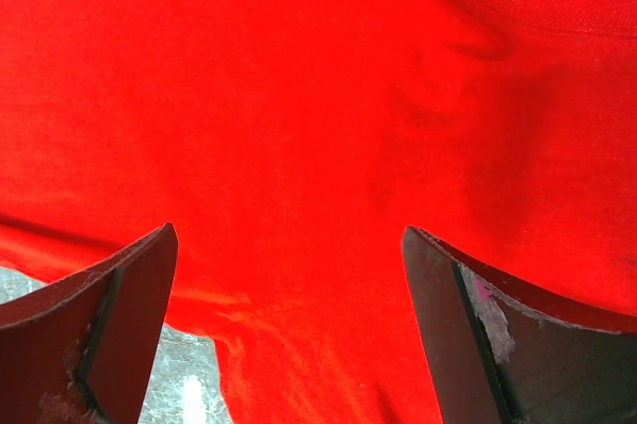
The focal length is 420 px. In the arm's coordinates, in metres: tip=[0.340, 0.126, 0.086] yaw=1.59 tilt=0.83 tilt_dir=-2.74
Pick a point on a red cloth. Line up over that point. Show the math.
Red cloth: at (292, 92)
Where the gripper would land: (340, 205)
Gap right in the image ≈ -0.025 m
Gap up in the image ≈ 0.057 m
Image right, in the arm's axes = (cos(yaw), sin(yaw)) = (cos(1.59), sin(1.59)) = (-0.019, 1.000)
Image up, in the arm's axes = (-sin(yaw), cos(yaw)) = (-1.000, -0.019)
Move = gap right × image right + gap up × image up = -0.025 × (-0.019, 1.000) + 0.057 × (-1.000, -0.019) = (-0.057, -0.026) m
Goal = tip + move = (0.340, 0.126) + (-0.057, -0.026) = (0.283, 0.100) m
Distance to move = √((-0.057)² + (-0.026)²) = 0.063 m
Lined up already (within 0.02 m)? 0.063 ≥ 0.02, so no
